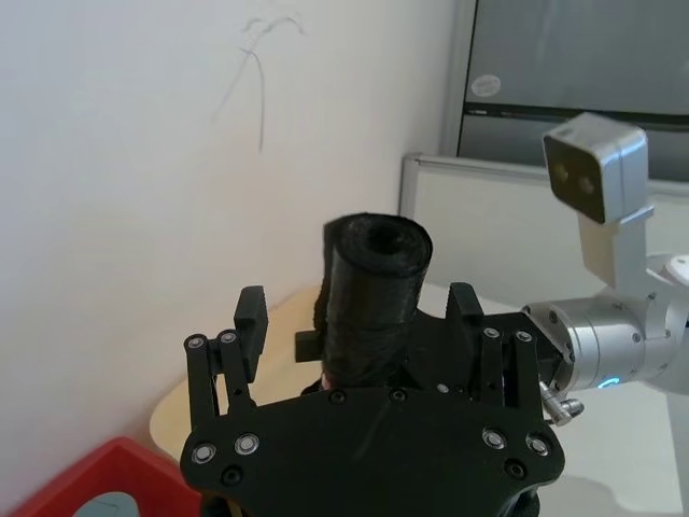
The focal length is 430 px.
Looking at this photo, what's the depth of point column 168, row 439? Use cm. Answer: 44.3 centimetres
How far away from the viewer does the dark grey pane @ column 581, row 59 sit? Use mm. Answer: 834 millimetres
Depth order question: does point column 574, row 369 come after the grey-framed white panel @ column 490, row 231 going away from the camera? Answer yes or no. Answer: no
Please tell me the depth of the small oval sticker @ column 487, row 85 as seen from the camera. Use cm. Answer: 92.5 centimetres
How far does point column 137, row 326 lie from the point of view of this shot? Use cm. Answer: 41.6 centimetres
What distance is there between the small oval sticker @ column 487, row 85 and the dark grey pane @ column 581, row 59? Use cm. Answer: 18.4 centimetres
